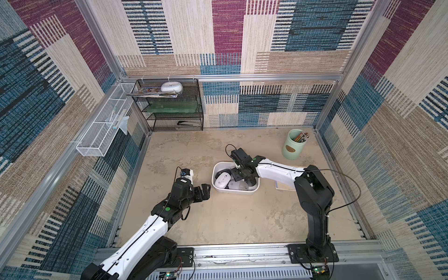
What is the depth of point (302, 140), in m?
0.932
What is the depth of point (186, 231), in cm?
82.0
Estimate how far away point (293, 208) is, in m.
0.884
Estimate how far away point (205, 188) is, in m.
0.746
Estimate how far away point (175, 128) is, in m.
1.095
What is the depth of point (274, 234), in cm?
81.2
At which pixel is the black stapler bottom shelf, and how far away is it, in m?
(186, 123), 1.105 m
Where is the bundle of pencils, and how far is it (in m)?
(303, 136), 0.939 m
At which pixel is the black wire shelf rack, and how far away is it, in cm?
(161, 116), 117.1 cm
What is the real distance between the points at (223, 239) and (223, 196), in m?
0.200
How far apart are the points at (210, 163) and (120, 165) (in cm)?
48.4
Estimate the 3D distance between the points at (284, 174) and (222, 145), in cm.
62.2
